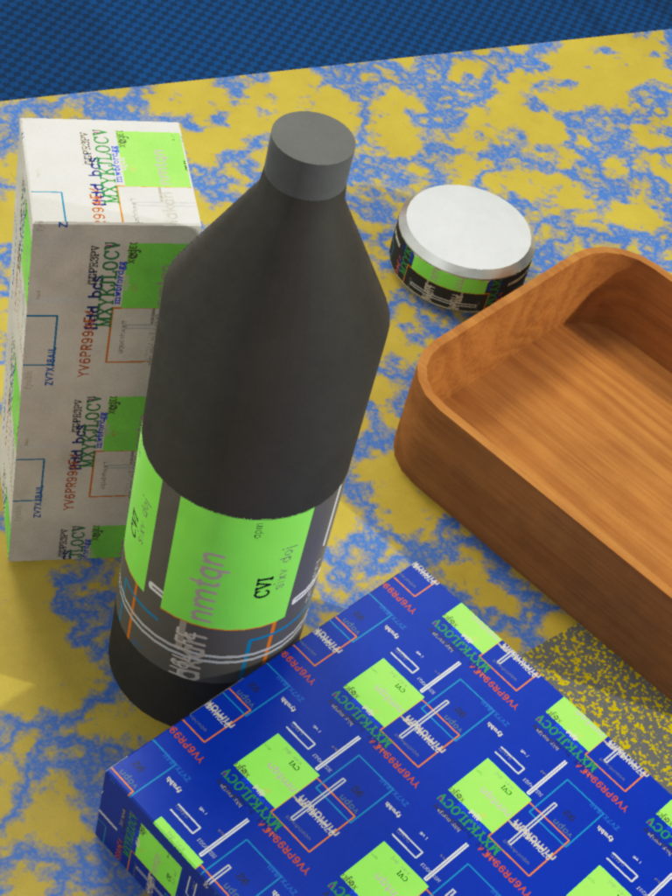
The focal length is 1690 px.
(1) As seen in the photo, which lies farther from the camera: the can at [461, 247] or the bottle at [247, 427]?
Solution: The can
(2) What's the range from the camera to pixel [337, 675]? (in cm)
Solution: Around 75.5 cm
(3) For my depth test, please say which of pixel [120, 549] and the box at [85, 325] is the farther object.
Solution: Pixel [120, 549]
